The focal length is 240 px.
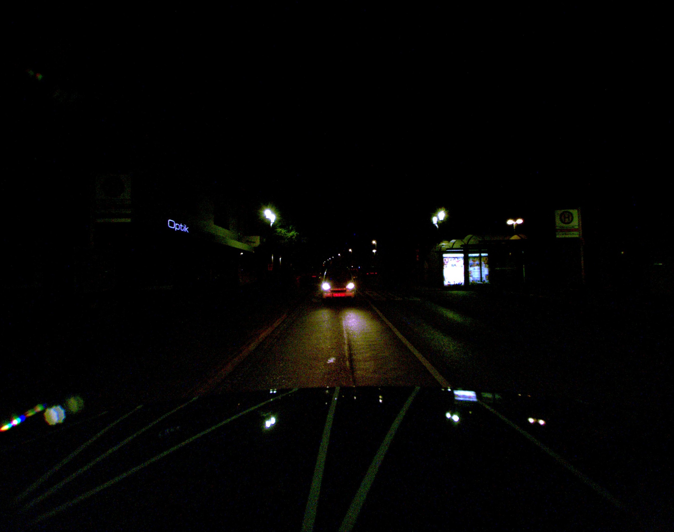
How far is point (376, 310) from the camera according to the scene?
8.87 m

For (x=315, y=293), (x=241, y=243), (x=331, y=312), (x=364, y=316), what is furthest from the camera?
(x=241, y=243)

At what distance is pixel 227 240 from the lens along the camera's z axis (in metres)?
14.0

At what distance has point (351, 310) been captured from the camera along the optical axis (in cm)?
900

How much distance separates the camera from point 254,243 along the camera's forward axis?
61.0 feet

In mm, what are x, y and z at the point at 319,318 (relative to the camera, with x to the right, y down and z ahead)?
(-622, 1622, 7786)

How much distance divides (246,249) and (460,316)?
14256 mm

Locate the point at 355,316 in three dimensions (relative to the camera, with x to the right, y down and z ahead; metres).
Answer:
(0.56, 1.60, 7.91)

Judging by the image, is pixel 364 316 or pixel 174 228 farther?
pixel 174 228

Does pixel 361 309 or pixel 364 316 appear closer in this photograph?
pixel 364 316

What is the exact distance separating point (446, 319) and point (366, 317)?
2.47 m

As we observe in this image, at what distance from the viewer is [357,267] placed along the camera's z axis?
62.9 m

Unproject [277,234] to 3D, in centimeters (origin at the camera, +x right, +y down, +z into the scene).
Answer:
(-454, -254, 1773)

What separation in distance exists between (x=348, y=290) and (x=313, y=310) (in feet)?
5.72

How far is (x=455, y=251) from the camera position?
1228cm

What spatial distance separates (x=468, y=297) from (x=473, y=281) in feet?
29.6

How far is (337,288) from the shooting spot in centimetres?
991

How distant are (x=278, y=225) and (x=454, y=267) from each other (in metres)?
12.3

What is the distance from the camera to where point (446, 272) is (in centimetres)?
1381

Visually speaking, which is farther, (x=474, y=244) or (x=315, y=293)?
(x=315, y=293)

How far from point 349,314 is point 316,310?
157cm

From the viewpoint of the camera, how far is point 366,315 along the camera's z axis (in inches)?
311

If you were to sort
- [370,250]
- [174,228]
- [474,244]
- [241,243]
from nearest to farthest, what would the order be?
[174,228]
[474,244]
[241,243]
[370,250]
